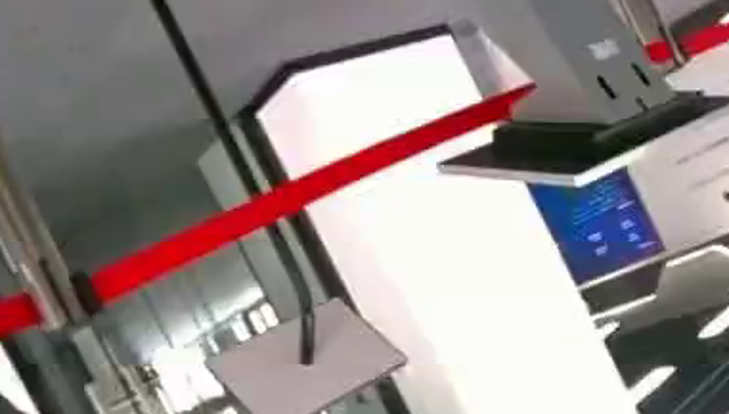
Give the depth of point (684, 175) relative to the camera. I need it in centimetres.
~671.6 cm
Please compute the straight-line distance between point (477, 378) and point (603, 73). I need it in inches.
~87.0 in
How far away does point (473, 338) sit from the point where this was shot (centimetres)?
~339.7 cm
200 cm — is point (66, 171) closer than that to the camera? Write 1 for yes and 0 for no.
0
